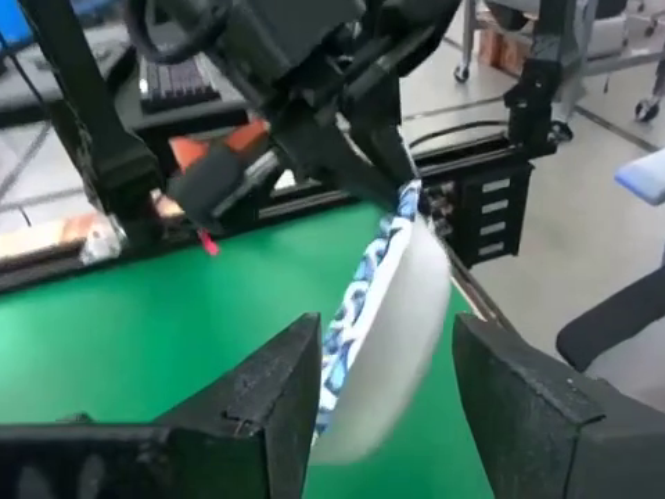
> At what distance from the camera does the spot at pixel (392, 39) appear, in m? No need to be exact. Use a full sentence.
The depth of the spot at pixel (392, 39) is 0.25 m.
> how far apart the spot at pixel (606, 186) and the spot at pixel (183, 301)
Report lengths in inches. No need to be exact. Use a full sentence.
The 3D distance between the spot at pixel (606, 186) and the spot at pixel (183, 301) comes to 89 in.
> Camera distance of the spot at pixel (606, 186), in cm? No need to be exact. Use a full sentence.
The camera is separated from the spot at pixel (606, 186) by 217 cm.
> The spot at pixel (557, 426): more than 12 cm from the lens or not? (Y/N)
N
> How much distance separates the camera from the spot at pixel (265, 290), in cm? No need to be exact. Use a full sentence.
The spot at pixel (265, 290) appears at a camera distance of 54 cm.
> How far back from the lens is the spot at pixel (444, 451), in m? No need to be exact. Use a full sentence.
The z-distance from the camera to the spot at pixel (444, 451) is 0.36 m.
